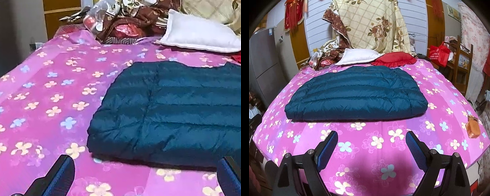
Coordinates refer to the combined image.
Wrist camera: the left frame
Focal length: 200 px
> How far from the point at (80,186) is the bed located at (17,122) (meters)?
0.266 metres
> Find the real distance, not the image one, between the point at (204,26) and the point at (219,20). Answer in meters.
0.257 metres
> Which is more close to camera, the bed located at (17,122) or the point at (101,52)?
The bed located at (17,122)
